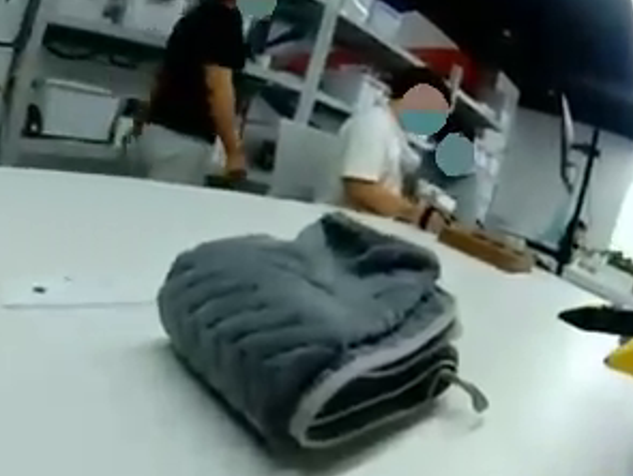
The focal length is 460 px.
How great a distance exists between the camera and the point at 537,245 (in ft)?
6.391

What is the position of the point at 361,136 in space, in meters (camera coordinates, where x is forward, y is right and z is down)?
(1.529, 0.157, -0.349)

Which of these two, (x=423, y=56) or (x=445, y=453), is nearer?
(x=445, y=453)

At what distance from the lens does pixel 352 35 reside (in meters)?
2.792

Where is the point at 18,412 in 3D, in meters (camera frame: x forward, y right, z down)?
(0.161, -0.133, 0.075)

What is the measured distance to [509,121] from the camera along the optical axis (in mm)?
4678

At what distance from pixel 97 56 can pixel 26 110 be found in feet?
1.854

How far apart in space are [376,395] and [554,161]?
5.729 metres

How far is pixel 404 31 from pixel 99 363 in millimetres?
4244

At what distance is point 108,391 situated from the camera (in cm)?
20.3

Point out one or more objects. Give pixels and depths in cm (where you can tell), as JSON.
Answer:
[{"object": "flat white sheet", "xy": [78, 290], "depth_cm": 30.5}, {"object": "dark shirt", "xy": [204, 71]}]

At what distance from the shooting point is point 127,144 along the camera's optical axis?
196.4cm

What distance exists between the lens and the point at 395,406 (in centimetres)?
24.5

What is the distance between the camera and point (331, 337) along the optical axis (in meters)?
0.195

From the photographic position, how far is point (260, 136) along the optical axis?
284.8 centimetres

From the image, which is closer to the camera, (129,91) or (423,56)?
(129,91)

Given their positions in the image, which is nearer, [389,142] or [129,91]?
[389,142]

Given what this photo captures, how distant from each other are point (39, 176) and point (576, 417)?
857 mm
